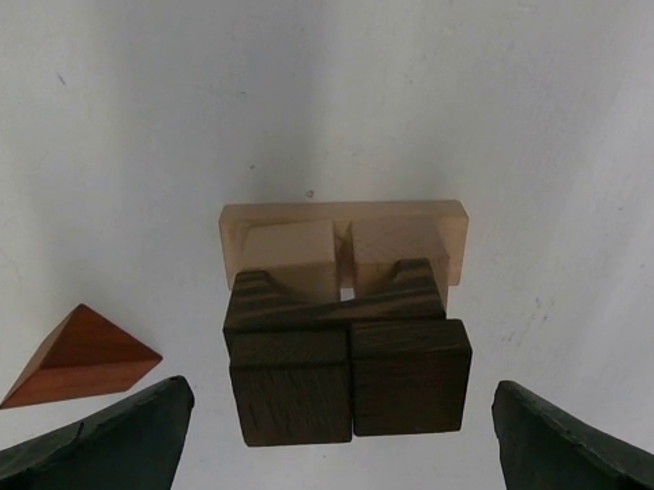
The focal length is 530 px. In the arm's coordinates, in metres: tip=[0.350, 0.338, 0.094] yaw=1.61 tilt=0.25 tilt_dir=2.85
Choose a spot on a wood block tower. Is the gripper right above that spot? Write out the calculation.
Wood block tower: pixel (345, 318)
Spot straight below the gripper: (339, 387)
Offset right in the picture ≈ 0.002 m
Offset up in the picture ≈ 0.020 m
Picture right, in the arm's axes = (cos(yaw), sin(yaw)) = (cos(1.61), sin(1.61)) = (-0.039, 0.999)
Picture up, in the arm's axes = (-sin(yaw), cos(yaw)) = (-0.999, -0.039)
Move = offset right × picture right + offset up × picture up = 0.002 × (-0.039, 0.999) + 0.020 × (-0.999, -0.039) = (-0.020, 0.001) m
Goal = tip + move = (0.350, 0.338) + (-0.020, 0.001) = (0.330, 0.339) m
Distance to move = √((-0.020)² + 0.001²) = 0.02002 m
Lined up (within 0.02 m)? 0.02002 ≥ 0.02, so no
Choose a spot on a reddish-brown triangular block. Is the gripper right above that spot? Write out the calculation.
Reddish-brown triangular block: pixel (79, 358)
Spot straight below the gripper: (339, 387)
Offset right in the picture ≈ -0.100 m
Offset up in the picture ≈ -0.028 m (measured parallel to the ground, though from here the point appears above the landing spot)
Picture right, in the arm's axes = (cos(yaw), sin(yaw)) = (cos(1.61), sin(1.61)) = (-0.039, 0.999)
Picture up, in the arm's axes = (-sin(yaw), cos(yaw)) = (-0.999, -0.039)
Move = offset right × picture right + offset up × picture up = -0.100 × (-0.039, 0.999) + (-0.028) × (-0.999, -0.039) = (0.032, -0.099) m
Goal = tip + move = (0.350, 0.338) + (0.032, -0.099) = (0.382, 0.239) m
Distance to move = √(0.032² + (-0.099)²) = 0.104 m
Lined up (within 0.02 m)? 0.104 ≥ 0.02, so no
